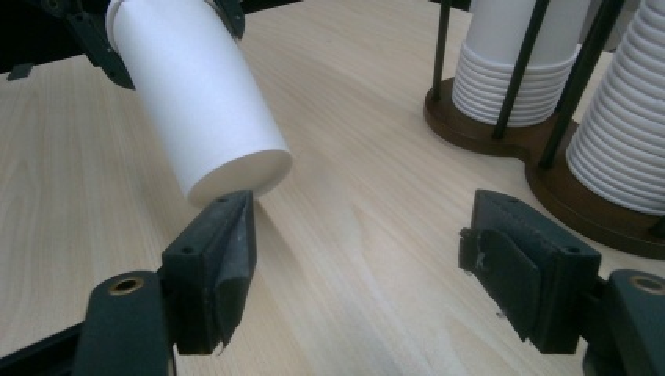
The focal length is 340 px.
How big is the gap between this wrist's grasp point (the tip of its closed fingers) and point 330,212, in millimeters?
99

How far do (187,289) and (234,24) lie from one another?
0.517ft

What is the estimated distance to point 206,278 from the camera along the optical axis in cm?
6.5

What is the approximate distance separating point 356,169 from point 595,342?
183 mm

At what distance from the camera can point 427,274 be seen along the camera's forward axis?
17.5 centimetres

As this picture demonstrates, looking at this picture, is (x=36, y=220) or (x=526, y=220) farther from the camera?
(x=36, y=220)

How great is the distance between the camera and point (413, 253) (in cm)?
18.5

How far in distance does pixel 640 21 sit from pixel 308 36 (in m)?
0.35

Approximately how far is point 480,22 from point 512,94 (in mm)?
53

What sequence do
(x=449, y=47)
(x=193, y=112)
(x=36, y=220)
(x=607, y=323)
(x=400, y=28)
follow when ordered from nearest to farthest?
(x=607, y=323) < (x=193, y=112) < (x=36, y=220) < (x=449, y=47) < (x=400, y=28)

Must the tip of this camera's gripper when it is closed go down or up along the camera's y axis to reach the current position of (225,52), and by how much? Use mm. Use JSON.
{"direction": "up", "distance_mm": 69}

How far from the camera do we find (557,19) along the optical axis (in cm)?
19.6

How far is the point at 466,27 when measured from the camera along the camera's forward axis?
425mm

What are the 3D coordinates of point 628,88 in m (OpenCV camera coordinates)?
(0.142, -0.048, 0.162)

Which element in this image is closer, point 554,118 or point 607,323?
point 607,323

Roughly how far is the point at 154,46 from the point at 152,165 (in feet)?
0.44

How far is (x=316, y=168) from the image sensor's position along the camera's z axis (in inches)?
9.55

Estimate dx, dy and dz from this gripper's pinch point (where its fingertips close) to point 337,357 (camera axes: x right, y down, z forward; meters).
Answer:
(-0.006, 0.068, 0.036)

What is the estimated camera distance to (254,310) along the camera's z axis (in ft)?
0.55

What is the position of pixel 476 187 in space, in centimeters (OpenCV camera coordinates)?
(9.2, -0.1, 21.8)

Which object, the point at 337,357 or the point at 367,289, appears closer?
the point at 337,357

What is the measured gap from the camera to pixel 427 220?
0.661 feet

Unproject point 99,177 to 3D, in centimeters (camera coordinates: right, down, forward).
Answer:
(-17.2, -0.8, 25.1)

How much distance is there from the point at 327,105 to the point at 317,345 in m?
0.21

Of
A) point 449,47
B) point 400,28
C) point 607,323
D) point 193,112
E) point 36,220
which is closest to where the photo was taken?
point 607,323

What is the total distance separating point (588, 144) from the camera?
0.619 feet

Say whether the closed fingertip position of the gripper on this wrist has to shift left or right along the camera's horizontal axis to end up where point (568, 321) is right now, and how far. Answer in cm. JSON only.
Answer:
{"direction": "right", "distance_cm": 3.9}
